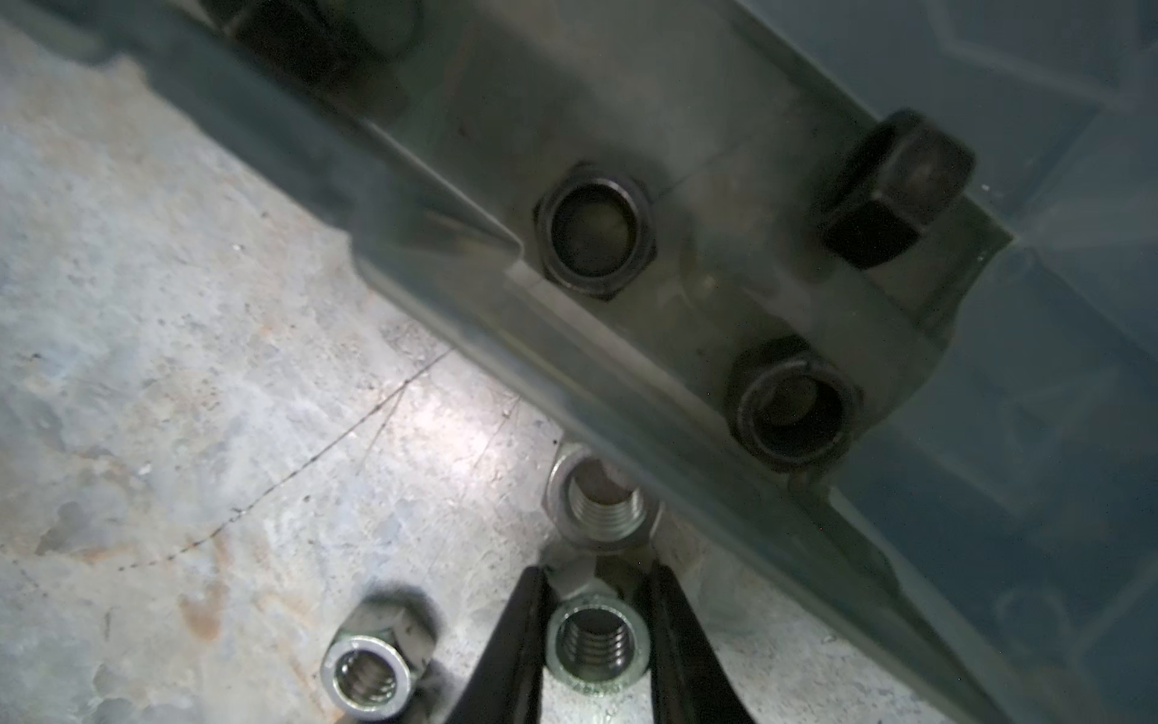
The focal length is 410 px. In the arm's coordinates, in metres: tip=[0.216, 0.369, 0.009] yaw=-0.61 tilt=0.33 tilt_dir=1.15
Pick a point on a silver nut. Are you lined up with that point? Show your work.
Silver nut: pixel (605, 514)
Spot straight below the gripper: (590, 589)
Offset right in the image ≈ 0.004 m
Offset up in the image ≈ 0.019 m
Image right, in the arm's axes = (cos(yaw), sin(yaw)) = (cos(-0.61), sin(-0.61)) = (0.820, -0.573)
Image up, in the arm's axes = (-sin(yaw), cos(yaw)) = (0.573, 0.820)
Move = offset right × image right + offset up × image up = 0.004 × (0.820, -0.573) + 0.019 × (0.573, 0.820) = (0.014, 0.013) m
Goal = tip + move = (0.216, 0.369) + (0.014, 0.013) = (0.230, 0.382) m
Length of the move = √(0.014² + 0.013²) = 0.019 m
Lined up (within 0.02 m)? 0.019 < 0.02, so yes
